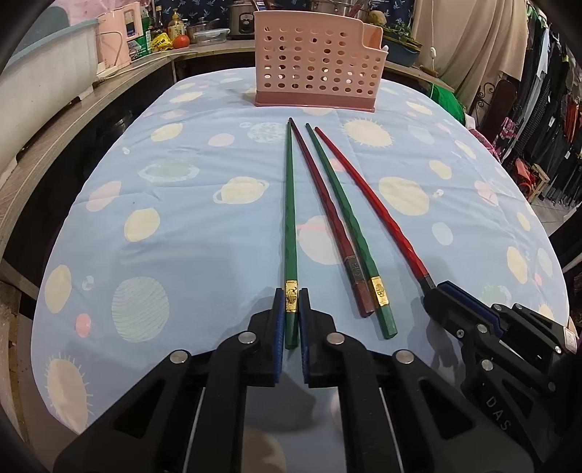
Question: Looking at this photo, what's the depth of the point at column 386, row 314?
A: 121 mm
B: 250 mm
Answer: A

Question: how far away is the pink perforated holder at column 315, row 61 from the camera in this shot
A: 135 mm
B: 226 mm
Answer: B

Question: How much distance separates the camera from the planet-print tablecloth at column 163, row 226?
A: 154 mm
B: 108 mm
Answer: A

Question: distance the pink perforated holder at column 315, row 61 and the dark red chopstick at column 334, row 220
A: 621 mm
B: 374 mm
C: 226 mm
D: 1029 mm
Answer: C

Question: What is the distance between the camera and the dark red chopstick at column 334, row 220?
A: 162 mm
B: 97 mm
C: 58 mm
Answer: A

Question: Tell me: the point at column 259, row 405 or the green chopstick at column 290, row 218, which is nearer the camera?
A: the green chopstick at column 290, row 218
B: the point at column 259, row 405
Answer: B

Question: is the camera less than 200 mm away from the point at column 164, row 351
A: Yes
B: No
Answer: A

